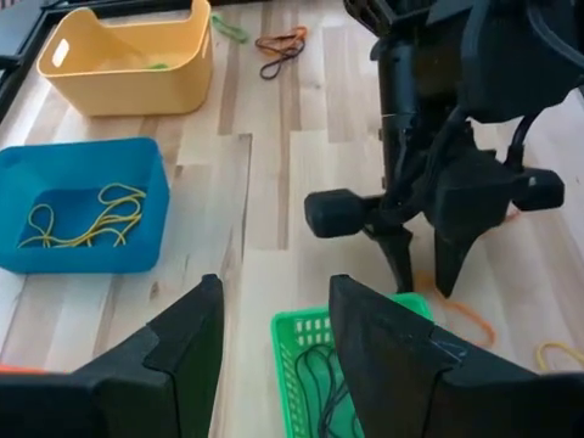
After a left-right mirror of this image, would the blue basket @ <52, 174> sit in the left or right half?
a) right
b) left
Answer:
a)
For the longest reach from an image edge to the blue basket @ <52, 174>, should the arm enter from the left or right edge?
a) right
b) left
Answer:
a)
